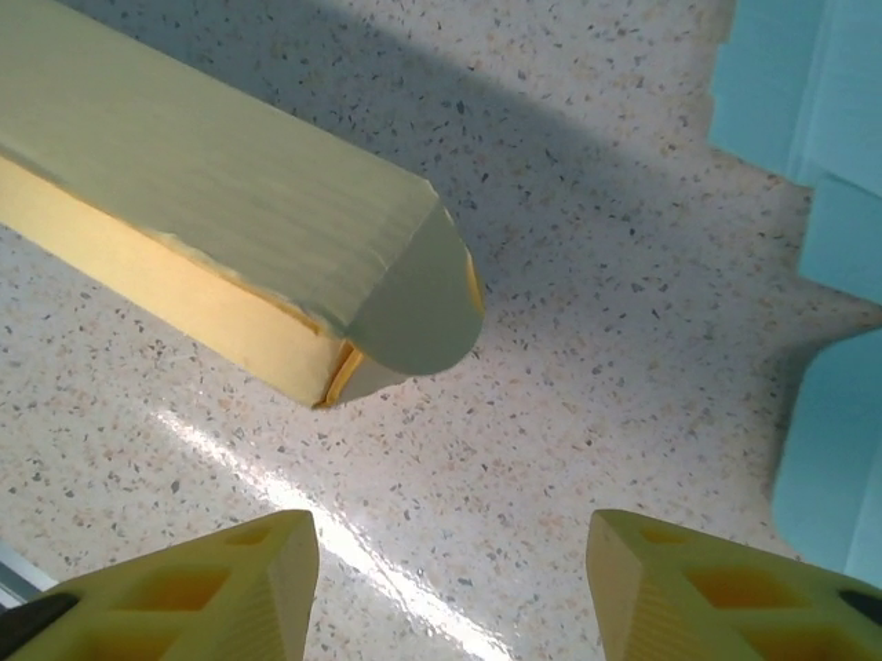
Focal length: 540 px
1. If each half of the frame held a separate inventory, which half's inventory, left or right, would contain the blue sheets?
Right.
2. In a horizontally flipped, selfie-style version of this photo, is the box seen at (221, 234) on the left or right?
Right.
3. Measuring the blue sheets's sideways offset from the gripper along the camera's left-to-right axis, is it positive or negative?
Positive.
